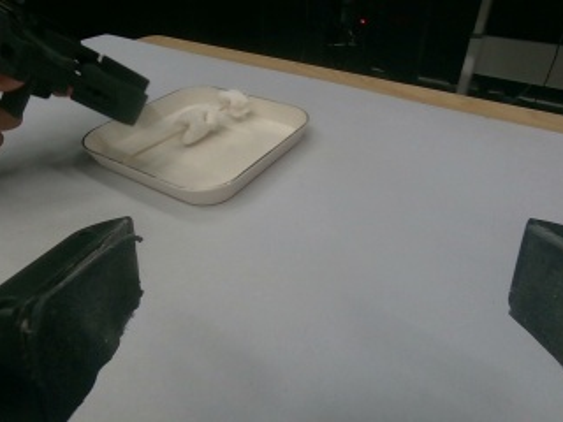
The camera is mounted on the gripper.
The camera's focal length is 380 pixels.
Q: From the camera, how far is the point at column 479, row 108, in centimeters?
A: approx. 43.1 centimeters
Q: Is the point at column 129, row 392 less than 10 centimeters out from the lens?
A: no
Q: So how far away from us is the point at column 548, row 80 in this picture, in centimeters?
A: approx. 143.9 centimeters
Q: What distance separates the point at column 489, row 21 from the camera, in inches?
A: approx. 58.2 inches
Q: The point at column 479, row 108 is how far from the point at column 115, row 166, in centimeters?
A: approx. 38.8 centimeters
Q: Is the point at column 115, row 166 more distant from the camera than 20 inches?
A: no
